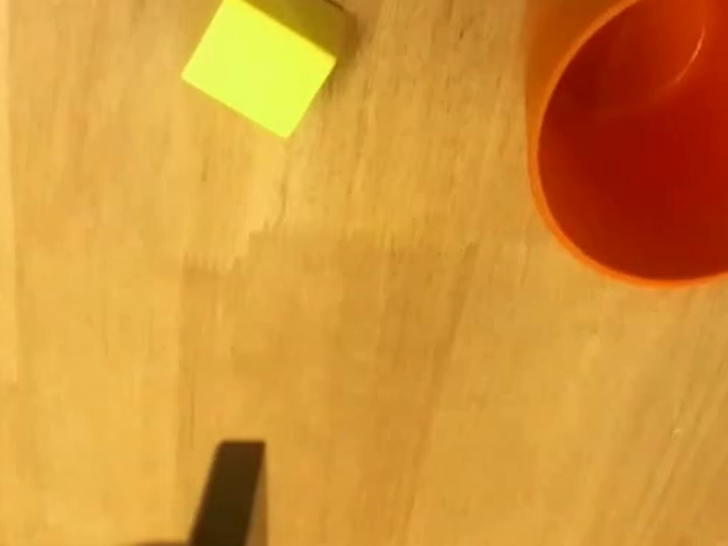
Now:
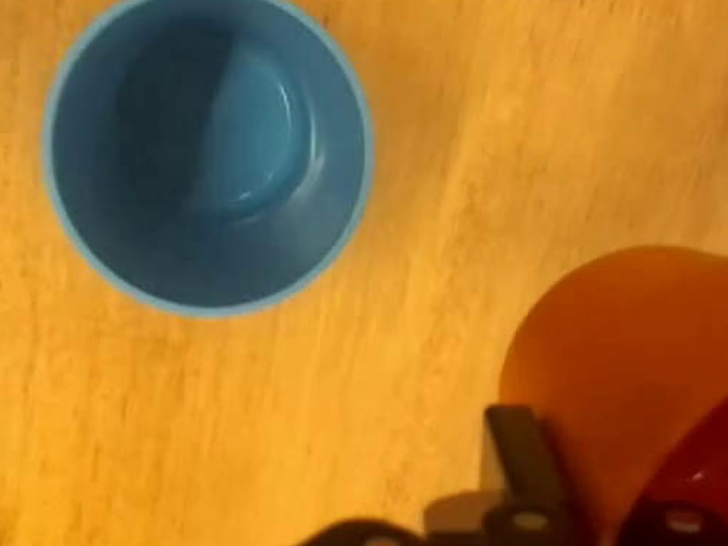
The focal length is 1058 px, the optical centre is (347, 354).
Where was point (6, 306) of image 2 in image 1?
out of view
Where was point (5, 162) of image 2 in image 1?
out of view
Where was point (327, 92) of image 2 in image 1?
out of view
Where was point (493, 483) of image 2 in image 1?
on the gripper
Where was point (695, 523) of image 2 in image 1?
on the gripper
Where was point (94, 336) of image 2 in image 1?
out of view
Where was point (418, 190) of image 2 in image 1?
out of view
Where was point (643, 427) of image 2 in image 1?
moved
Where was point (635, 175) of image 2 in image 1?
out of view
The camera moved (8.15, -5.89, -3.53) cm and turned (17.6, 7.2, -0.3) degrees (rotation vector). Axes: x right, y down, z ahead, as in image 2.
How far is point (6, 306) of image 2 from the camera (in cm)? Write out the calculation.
Same point in image 1: out of view, so can't triangulate
Estimated depth ≈ 33.5 cm
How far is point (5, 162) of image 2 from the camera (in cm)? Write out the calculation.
Same point in image 1: out of view, so can't triangulate
Estimated depth ≈ 32.2 cm
